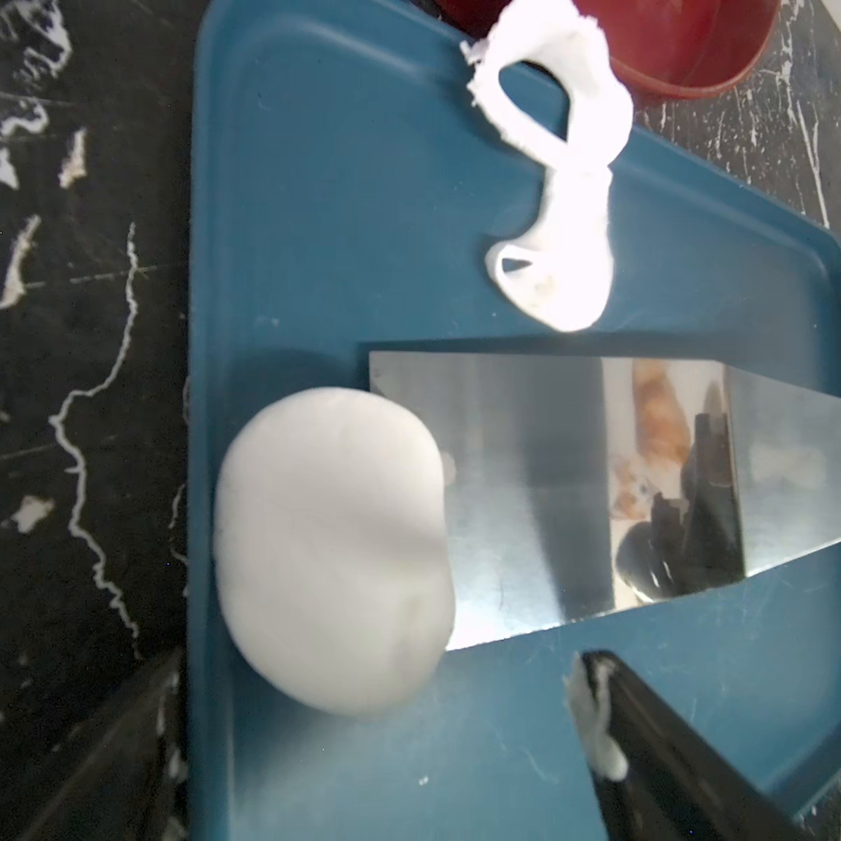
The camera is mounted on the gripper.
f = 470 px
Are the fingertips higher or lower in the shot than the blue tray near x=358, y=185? Lower
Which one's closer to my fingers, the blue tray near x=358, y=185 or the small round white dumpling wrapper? The small round white dumpling wrapper
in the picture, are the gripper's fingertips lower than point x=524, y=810 No
